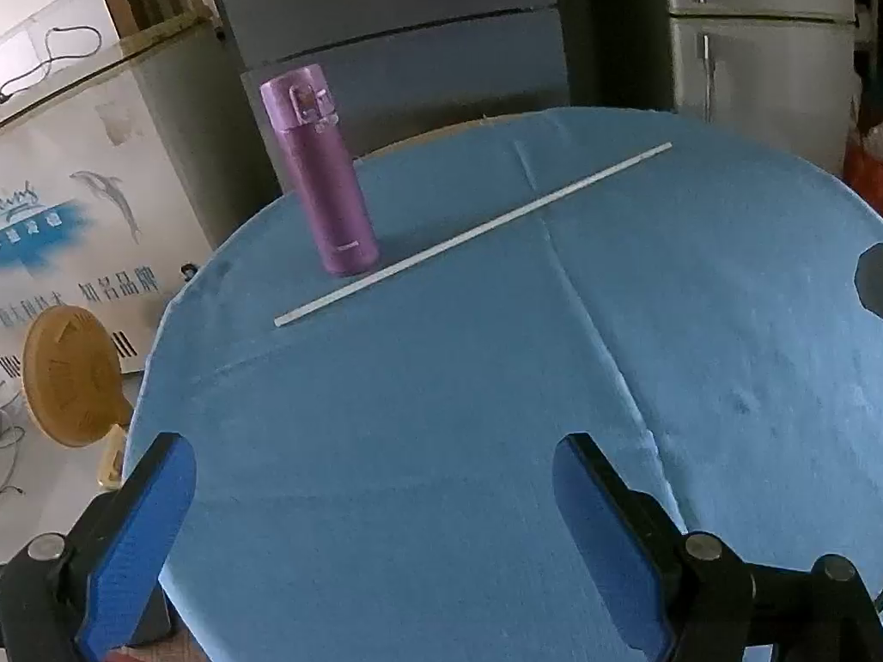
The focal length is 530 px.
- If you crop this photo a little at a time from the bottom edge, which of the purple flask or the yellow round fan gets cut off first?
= the yellow round fan
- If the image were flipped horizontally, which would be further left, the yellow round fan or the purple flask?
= the purple flask
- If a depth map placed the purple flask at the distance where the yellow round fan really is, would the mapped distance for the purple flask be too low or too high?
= too high
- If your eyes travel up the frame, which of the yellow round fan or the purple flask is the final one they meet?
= the purple flask
